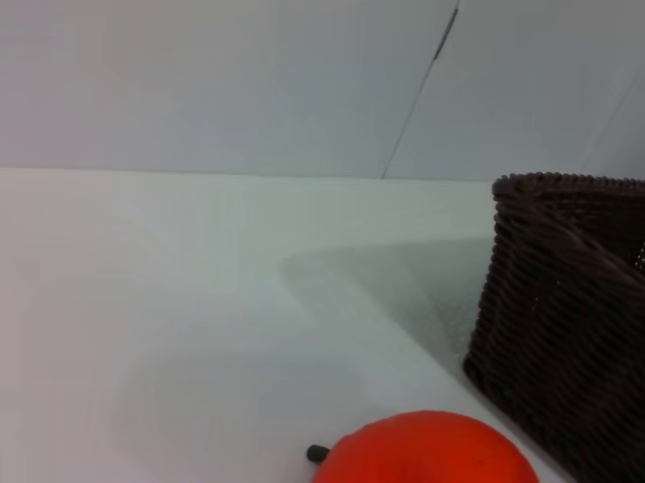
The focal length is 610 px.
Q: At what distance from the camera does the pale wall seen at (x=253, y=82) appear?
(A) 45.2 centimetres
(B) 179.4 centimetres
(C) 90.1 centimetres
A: (A) 45.2 centimetres
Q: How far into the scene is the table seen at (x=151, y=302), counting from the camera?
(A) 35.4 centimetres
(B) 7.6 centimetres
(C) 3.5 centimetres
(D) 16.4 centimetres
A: (A) 35.4 centimetres
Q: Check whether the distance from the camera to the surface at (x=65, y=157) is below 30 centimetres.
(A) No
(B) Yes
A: (A) No
